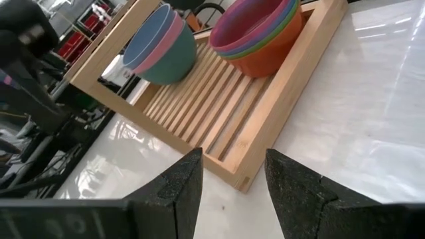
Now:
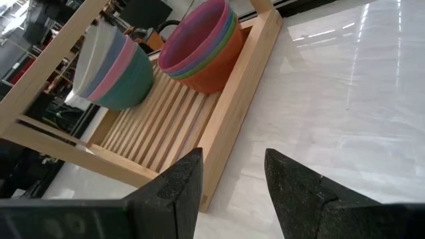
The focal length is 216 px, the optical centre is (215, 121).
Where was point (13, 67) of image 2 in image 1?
[60, 38]
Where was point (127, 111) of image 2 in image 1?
[168, 86]
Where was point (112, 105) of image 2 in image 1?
[154, 79]
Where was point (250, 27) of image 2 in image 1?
[312, 11]
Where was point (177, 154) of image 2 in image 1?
[219, 133]
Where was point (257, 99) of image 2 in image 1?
[310, 87]
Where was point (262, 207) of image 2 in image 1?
hidden
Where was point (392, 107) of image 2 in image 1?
out of view
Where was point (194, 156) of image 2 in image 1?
on the gripper
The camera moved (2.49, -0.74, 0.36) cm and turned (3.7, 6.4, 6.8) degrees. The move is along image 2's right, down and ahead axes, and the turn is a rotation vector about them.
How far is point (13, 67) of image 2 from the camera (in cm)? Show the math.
Same point in image 1: (60, 38)
Lens distortion: small
With the camera's turn undone = (60, 38) rotated by (-3.7, -6.4, -6.8) degrees = (15, 68)
Parallax in x = 15 - 13 = 2 px, too small to triangulate
Estimated depth ≈ 424.9 cm
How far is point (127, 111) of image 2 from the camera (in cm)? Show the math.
Same point in image 1: (168, 86)
Lens distortion: small
With the camera's turn undone = (168, 86) rotated by (-3.7, -6.4, -6.8) degrees = (139, 107)
Parallax in x = 139 - 127 = 12 px
Pixels from centre = 139 - 215 = -76 px
Depth = (focal length · move right - pixels from centre · move ahead) / parallax = (216 · 2.49 - (-76) · 0.36) / 12 = (537.84 - (-27.36)) / 12 = 565.2 / 12 = 47.1 cm
